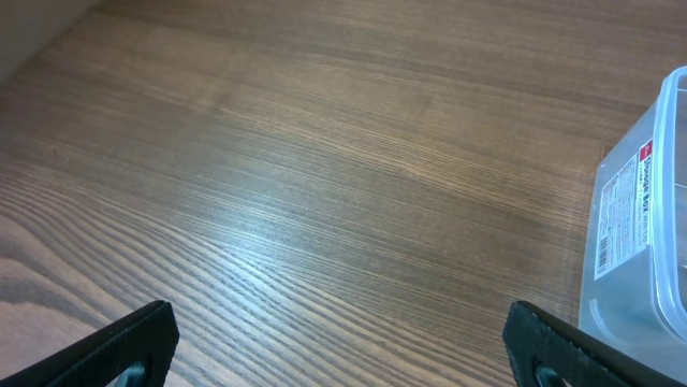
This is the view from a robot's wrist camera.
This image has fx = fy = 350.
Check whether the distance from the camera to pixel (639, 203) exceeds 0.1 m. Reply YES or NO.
YES
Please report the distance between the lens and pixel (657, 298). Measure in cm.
About 16.0 cm
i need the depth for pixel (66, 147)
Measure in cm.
About 34.7 cm
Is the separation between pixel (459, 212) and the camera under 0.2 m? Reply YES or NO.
NO
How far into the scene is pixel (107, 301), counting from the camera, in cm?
About 26.7 cm
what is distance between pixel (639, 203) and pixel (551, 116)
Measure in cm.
About 15.5 cm
